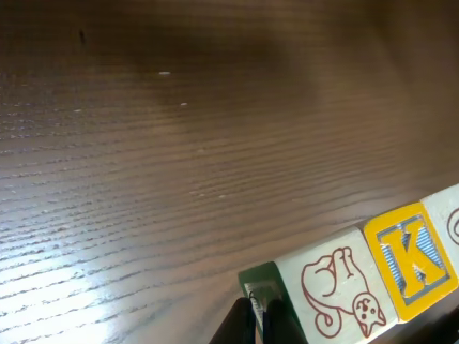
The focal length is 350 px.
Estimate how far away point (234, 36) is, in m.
0.185
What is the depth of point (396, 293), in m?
0.094
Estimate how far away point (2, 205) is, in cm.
14.2
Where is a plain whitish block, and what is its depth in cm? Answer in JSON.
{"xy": [452, 205], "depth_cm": 11.1}
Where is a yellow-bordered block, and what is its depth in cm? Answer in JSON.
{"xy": [406, 247], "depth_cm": 10.0}
